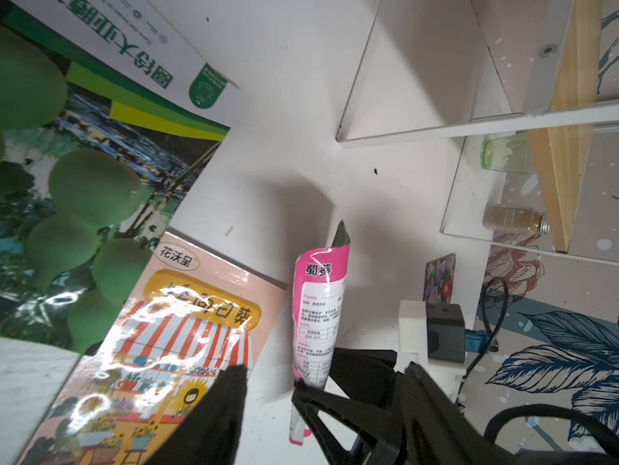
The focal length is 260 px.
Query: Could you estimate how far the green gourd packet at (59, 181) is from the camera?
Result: It's about 0.139 meters away.
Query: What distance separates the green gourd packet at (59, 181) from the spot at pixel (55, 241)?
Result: 0.029 meters
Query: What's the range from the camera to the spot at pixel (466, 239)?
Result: About 0.519 meters from the camera.
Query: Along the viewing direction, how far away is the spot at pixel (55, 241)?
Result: Depth: 0.141 meters.
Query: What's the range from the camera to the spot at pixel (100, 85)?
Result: The spot at pixel (100, 85) sits about 0.144 meters away.
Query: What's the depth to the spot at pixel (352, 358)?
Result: It's 0.237 meters away.
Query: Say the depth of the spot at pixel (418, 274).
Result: Maybe 0.405 meters.
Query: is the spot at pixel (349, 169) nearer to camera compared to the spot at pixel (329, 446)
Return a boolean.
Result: False
